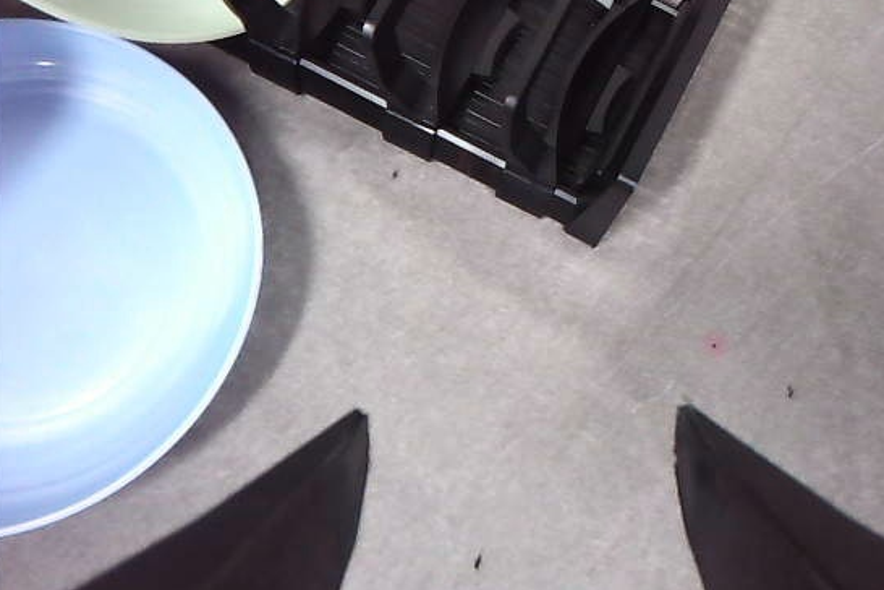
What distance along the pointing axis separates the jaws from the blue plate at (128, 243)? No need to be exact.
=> approximately 0.18 meters
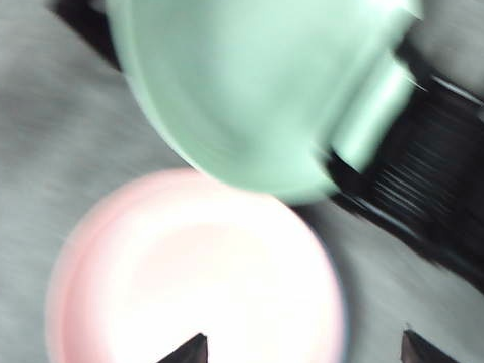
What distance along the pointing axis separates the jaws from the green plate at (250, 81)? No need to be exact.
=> approximately 0.21 meters
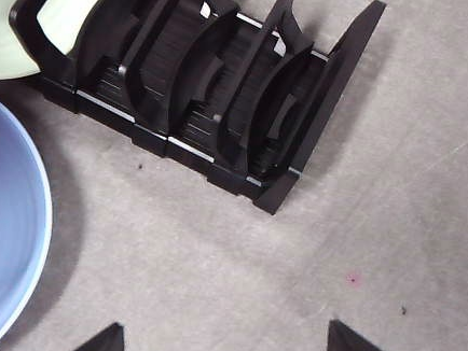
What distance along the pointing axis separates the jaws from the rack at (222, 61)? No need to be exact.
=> approximately 0.24 meters
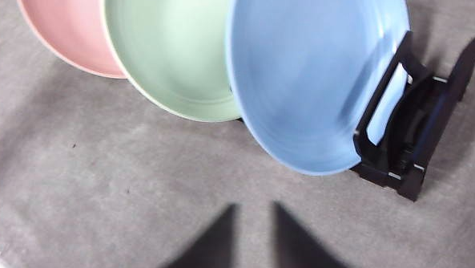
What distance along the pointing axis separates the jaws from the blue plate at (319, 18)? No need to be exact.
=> approximately 0.21 meters
